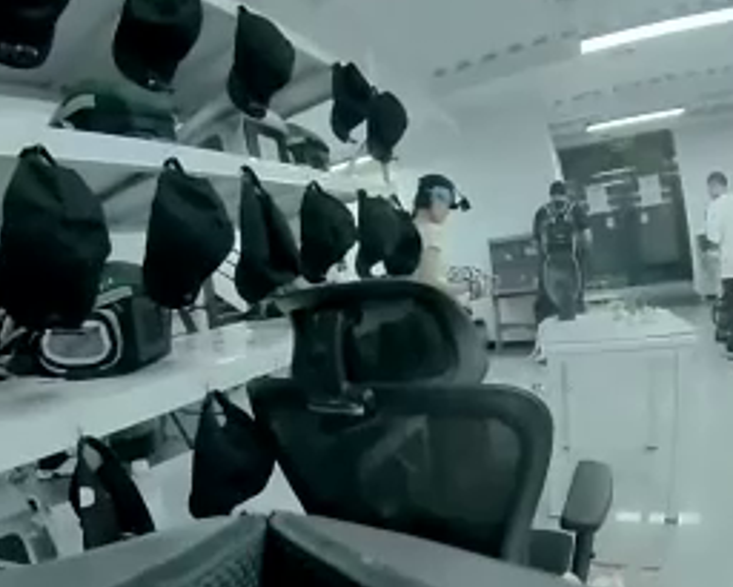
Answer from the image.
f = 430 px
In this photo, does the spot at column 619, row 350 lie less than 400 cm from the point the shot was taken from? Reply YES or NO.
YES
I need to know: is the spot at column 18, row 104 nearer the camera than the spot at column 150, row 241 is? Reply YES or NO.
NO
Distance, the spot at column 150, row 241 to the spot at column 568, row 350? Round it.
approx. 163 cm
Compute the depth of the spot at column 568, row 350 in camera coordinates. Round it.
approx. 173 cm
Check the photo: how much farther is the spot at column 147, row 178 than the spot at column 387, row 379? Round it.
approx. 16 cm
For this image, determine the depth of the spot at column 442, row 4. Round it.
approx. 274 cm
